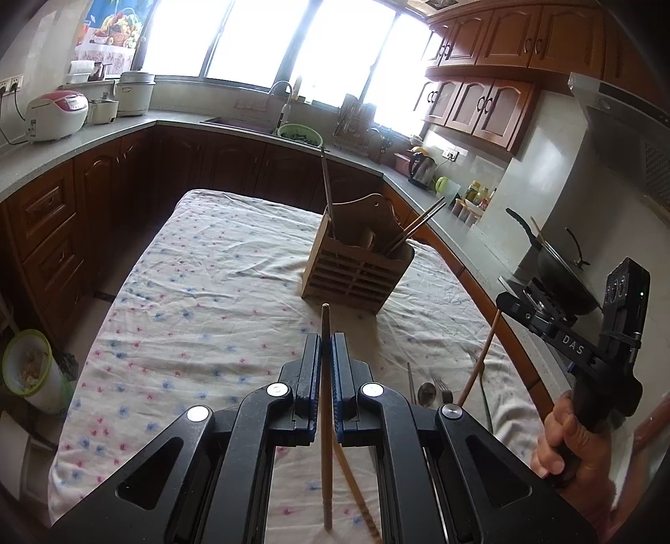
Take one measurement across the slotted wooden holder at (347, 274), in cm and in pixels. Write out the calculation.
Actual size ≈ 19.1 cm
Edge pixels: (345, 304), (380, 195)
Size in the image = √((380 − 345)² + (304 − 195)²) = 114 px
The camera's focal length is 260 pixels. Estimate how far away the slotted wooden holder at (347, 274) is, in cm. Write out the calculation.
Distance from the camera = focal length × actual size ÷ size in the image = 260 × 19.1 ÷ 114 = 43.6 cm
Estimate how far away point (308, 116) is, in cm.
166.6
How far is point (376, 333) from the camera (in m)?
0.420
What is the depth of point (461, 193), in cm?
149.8
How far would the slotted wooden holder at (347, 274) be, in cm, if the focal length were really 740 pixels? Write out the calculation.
Distance from the camera = focal length × actual size ÷ size in the image = 740 × 19.1 ÷ 114 = 124.0 cm
